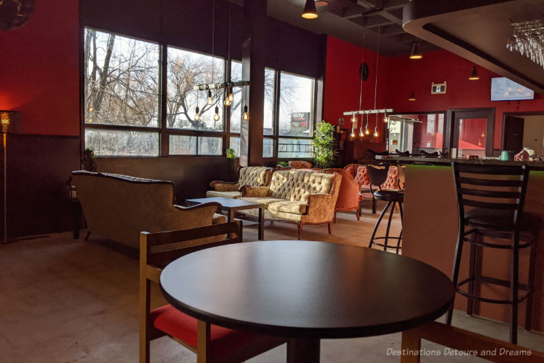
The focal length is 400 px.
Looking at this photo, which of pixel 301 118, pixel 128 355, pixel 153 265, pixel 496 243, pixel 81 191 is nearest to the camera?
pixel 153 265

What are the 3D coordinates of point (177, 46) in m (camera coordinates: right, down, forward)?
(-1.86, -2.64, 7.85)

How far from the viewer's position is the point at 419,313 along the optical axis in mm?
1109

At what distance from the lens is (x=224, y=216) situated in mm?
4816

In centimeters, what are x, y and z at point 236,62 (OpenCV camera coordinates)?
(-80, -265, 896)

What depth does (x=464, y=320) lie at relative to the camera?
123 inches

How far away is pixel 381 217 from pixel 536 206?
1394mm

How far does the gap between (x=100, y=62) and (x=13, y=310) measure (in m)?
4.79

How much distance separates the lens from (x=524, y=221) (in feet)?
8.98

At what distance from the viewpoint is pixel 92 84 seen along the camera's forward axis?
6.70 m

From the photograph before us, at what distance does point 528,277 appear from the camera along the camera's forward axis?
2.96 m

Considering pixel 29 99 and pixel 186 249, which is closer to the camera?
pixel 186 249

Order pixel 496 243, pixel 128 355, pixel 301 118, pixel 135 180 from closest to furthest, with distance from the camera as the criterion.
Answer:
1. pixel 128 355
2. pixel 496 243
3. pixel 135 180
4. pixel 301 118

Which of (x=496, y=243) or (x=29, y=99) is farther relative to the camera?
(x=29, y=99)

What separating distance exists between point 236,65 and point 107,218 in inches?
207

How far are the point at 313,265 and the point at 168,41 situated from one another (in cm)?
712

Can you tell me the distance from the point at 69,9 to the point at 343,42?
7.50 metres

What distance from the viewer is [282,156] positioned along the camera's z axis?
10305 millimetres

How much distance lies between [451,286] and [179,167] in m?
7.02

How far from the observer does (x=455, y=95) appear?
11531 millimetres

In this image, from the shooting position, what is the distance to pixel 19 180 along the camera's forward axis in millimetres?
5777

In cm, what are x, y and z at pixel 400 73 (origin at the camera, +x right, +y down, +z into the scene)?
(407, -343, 1271)

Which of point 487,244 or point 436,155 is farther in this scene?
point 436,155
